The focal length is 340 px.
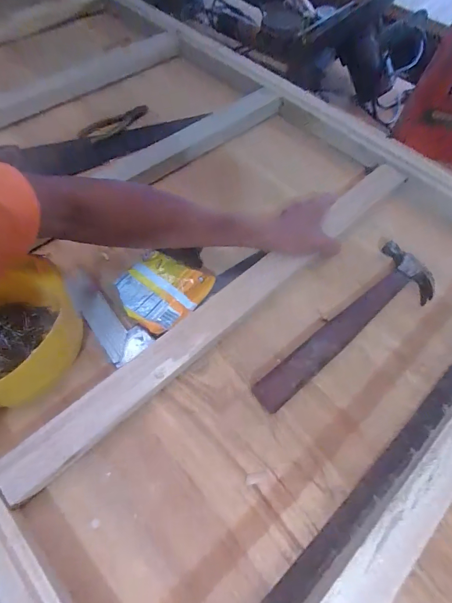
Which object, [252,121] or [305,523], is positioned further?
[252,121]

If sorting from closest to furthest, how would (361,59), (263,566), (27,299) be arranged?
(263,566) < (27,299) < (361,59)

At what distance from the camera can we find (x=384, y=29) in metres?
0.850

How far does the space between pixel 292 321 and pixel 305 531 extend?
0.792 feet

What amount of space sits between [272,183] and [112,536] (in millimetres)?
571

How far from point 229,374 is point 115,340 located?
15.7 cm

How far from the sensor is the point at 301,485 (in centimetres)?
38.4

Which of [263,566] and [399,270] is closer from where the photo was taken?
[263,566]

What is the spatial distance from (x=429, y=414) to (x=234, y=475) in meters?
0.215

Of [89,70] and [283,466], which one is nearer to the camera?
[283,466]

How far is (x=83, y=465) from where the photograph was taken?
0.365m

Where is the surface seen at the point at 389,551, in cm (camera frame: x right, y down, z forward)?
(15.2, 23.6, 33.0)

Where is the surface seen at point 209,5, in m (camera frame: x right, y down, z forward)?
(-0.063, -1.017, 1.165)

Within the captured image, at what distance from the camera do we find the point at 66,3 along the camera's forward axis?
95.5cm

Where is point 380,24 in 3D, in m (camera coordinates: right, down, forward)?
(0.363, -0.660, 0.842)

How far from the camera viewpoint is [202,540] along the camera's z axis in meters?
0.347

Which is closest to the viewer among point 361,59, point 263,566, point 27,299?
point 263,566

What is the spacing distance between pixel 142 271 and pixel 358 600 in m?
0.415

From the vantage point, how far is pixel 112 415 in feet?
1.193

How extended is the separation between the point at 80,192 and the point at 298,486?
39.2 cm

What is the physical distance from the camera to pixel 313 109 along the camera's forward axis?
663 millimetres

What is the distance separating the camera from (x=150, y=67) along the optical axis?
0.771 meters

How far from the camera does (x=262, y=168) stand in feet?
2.005
